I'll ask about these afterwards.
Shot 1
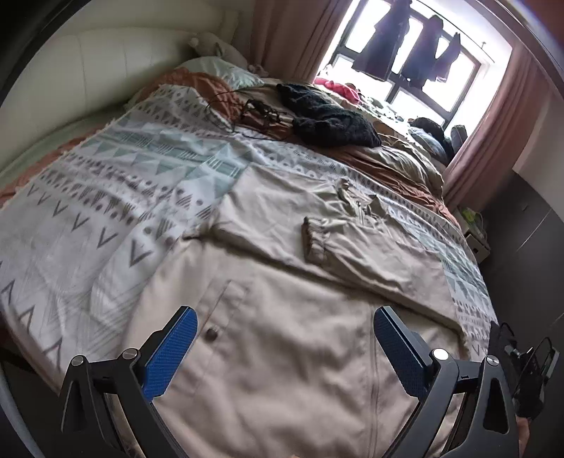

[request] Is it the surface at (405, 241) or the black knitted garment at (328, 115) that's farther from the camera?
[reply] black knitted garment at (328, 115)
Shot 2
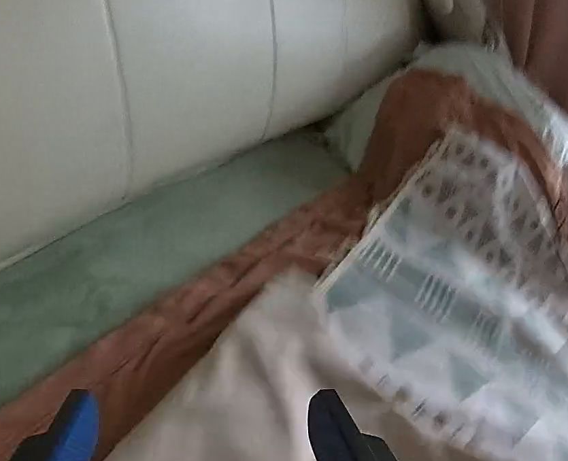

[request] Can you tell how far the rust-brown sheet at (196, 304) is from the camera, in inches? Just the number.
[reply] 13.5
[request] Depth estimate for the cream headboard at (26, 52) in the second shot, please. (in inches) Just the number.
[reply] 8.7
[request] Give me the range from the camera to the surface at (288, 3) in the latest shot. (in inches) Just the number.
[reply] 17.7
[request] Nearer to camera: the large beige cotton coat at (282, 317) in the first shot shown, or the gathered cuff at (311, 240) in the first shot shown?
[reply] large beige cotton coat
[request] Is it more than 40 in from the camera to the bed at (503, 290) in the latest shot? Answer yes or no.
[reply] No.
